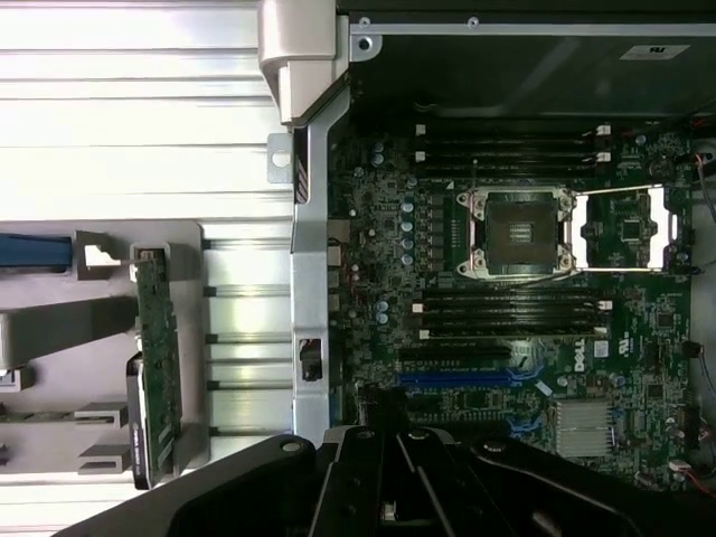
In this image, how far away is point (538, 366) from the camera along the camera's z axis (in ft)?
1.162

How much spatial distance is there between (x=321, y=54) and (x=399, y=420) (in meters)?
0.161

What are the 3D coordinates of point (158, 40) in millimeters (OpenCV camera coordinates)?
(-165, -194, 362)

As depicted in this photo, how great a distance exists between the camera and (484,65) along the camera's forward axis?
24.9 centimetres

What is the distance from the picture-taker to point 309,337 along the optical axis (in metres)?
0.203

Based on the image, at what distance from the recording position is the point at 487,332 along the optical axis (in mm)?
351

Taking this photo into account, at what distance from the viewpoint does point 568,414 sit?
35.0cm

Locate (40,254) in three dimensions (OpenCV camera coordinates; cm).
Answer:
(-21.2, -1.3, 29.2)

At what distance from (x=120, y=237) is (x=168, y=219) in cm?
4.2

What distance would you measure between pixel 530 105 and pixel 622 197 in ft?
0.357

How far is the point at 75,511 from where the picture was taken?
37.2cm

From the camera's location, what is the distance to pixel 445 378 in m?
0.345

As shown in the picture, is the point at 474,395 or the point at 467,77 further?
the point at 474,395

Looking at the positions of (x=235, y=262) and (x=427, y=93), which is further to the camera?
(x=235, y=262)

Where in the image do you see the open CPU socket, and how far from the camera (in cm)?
(520, 232), 35.1 cm

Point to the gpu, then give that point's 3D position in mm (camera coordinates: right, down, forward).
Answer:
(158, 360), at (-139, 61, 306)

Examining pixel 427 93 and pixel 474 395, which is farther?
pixel 474 395

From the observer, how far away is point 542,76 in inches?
10.92

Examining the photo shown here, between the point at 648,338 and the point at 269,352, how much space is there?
31.3 cm
